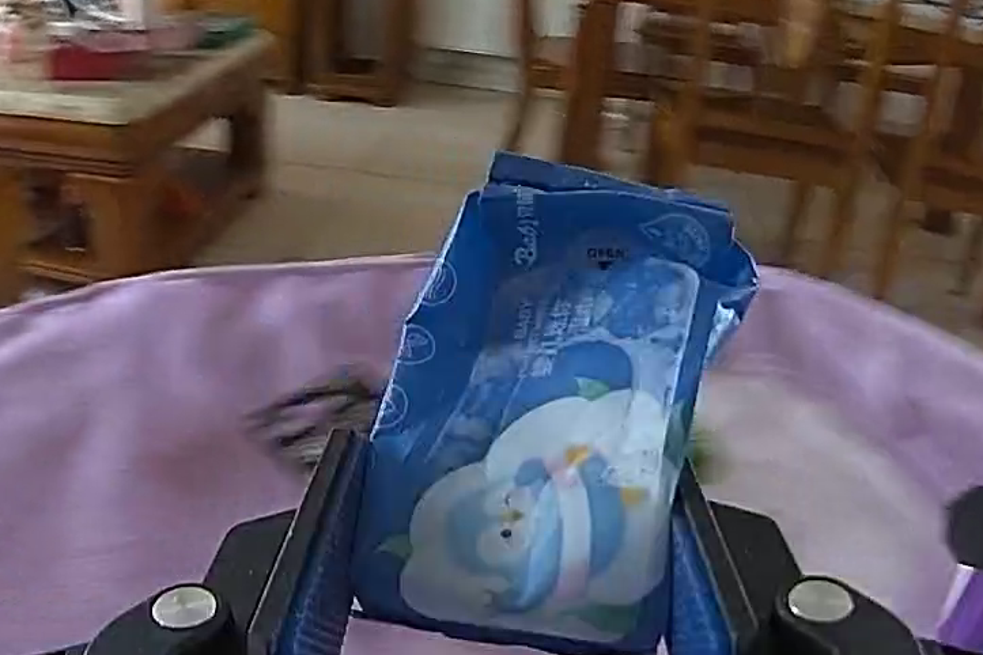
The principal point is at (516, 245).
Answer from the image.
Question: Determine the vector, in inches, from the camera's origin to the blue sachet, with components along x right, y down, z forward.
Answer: [0.4, 0.4, 4.7]

